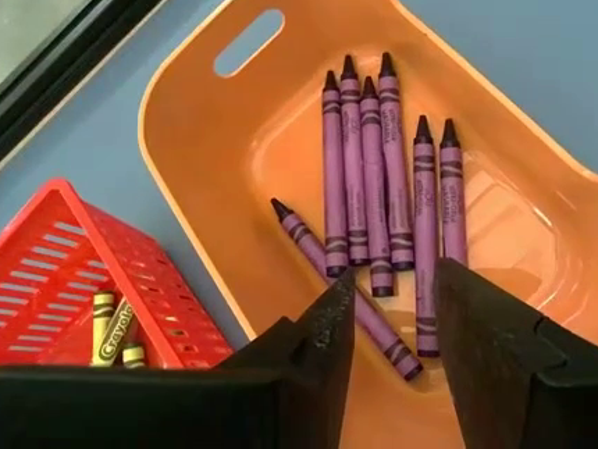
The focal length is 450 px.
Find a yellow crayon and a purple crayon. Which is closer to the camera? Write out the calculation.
Yellow crayon: pixel (104, 298), depth ≈ 21.1 cm
Purple crayon: pixel (388, 82), depth ≈ 18.6 cm
Compare the depths: 18.6 < 21.1
Closer to the camera: purple crayon
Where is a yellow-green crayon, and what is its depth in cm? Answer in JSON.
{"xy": [132, 353], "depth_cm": 19.9}
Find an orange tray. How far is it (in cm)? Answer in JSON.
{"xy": [568, 225], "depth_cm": 15.6}
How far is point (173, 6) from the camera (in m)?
0.25
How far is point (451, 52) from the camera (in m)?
0.15
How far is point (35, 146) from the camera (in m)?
0.27
